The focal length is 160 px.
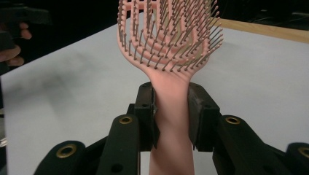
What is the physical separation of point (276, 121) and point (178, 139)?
0.177 metres

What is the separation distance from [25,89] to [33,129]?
0.498 feet

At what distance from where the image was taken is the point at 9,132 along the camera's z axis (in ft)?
0.877

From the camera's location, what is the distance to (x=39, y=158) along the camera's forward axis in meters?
0.218

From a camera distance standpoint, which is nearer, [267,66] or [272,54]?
[267,66]

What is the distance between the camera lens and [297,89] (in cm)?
22.3

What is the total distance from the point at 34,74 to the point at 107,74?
0.706 feet

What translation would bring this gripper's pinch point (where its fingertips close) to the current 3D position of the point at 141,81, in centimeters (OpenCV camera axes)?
(-3.4, -1.7, 18.9)

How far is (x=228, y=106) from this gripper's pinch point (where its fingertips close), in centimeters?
14.8

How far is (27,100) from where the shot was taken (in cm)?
32.5

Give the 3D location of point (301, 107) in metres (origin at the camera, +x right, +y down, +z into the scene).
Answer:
(0.188, 0.026, 0.201)

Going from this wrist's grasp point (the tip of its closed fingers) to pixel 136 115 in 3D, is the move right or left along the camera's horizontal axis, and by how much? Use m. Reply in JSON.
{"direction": "left", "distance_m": 0.017}

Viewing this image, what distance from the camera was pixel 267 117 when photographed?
20.0cm

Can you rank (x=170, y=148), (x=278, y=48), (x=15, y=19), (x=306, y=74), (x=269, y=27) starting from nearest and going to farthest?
(x=170, y=148) < (x=306, y=74) < (x=15, y=19) < (x=278, y=48) < (x=269, y=27)

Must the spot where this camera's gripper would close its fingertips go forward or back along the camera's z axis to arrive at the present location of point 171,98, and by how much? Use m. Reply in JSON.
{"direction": "back", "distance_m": 0.030}

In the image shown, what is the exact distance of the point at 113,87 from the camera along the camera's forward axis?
1.002ft

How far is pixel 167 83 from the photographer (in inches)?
3.21

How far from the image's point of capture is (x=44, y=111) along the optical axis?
29.1 centimetres

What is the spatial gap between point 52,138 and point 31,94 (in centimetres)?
16.0

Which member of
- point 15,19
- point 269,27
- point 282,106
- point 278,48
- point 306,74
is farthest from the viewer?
point 269,27

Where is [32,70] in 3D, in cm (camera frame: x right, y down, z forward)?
(-32.8, -4.4, 42.3)

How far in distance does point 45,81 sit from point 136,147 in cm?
40.1

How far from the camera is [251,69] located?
271 mm

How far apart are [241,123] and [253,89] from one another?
20.2cm

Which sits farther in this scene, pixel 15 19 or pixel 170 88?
pixel 15 19

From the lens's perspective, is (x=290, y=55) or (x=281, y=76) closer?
(x=281, y=76)

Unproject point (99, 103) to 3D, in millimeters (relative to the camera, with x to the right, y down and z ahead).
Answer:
(-96, 28, 279)
